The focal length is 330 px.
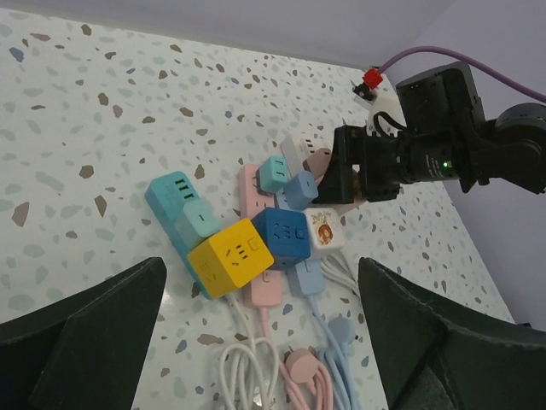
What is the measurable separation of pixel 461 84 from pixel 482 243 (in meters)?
0.586

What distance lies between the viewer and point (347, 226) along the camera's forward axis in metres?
0.578

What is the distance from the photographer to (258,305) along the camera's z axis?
1.324 feet

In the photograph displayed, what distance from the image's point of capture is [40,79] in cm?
40.3

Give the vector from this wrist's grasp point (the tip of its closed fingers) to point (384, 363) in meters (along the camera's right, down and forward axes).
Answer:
(0.044, 0.029, -0.036)

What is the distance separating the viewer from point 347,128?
422 millimetres

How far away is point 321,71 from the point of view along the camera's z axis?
2.415 ft

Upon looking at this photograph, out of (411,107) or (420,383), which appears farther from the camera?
(411,107)

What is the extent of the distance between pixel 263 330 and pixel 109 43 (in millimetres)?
456

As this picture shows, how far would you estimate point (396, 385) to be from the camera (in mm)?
102

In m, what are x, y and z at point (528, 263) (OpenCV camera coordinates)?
(0.553, 0.123, 0.727)

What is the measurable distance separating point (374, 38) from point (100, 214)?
73.5cm

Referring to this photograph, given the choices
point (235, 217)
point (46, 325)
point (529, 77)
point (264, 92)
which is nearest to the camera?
point (46, 325)

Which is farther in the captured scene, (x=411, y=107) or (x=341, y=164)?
(x=341, y=164)

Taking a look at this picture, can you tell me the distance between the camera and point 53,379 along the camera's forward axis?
0.074 m

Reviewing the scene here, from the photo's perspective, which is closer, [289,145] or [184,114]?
[184,114]

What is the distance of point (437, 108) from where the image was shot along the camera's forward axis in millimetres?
335

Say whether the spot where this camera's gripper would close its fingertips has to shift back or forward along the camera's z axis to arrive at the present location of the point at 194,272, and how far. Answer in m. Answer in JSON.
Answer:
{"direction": "forward", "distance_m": 0.241}

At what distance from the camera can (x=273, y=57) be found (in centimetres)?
66.5

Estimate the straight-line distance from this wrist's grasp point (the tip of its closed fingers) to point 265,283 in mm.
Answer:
279

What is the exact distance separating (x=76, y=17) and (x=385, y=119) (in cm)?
45.6

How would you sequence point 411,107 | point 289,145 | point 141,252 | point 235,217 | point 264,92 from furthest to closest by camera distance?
point 264,92, point 289,145, point 235,217, point 141,252, point 411,107

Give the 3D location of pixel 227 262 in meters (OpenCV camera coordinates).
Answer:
(-0.051, 0.054, 0.331)

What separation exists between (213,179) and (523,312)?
75.4cm

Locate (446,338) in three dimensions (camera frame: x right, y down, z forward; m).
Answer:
(0.037, 0.029, 0.072)

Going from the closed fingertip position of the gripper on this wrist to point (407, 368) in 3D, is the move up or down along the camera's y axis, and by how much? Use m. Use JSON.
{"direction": "down", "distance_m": 0.021}

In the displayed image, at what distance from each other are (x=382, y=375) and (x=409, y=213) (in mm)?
624
